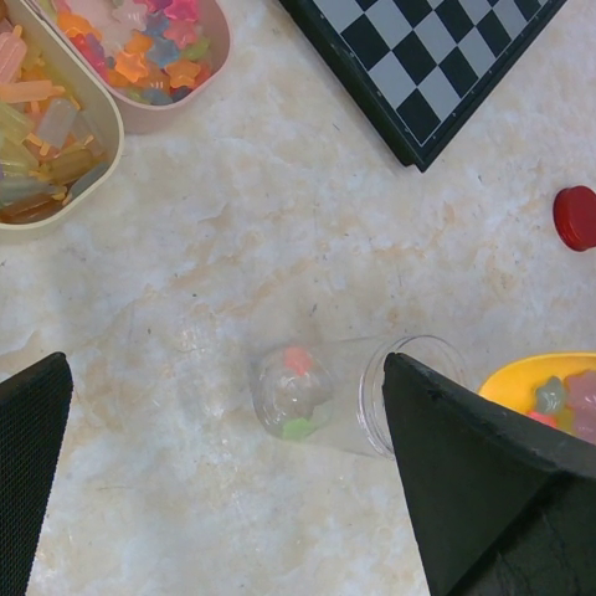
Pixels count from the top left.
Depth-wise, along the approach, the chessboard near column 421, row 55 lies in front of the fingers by 35.1 centimeters.
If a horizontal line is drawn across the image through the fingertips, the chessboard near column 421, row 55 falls above it.
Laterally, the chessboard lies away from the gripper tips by 15.8 centimeters right.
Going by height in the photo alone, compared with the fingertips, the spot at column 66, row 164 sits higher.
